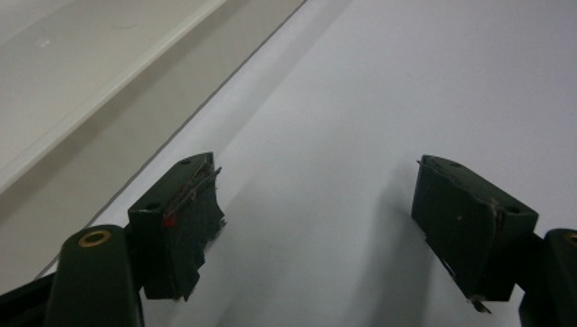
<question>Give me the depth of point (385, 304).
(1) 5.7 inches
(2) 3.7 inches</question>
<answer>2</answer>
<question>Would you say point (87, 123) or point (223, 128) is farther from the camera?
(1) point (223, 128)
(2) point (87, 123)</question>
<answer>1</answer>
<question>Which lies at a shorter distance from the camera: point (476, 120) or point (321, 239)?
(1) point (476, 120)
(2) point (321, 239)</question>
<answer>2</answer>
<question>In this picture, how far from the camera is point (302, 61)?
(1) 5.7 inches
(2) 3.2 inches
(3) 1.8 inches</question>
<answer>1</answer>
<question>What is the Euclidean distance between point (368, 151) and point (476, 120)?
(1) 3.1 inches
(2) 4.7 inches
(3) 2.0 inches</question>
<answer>3</answer>
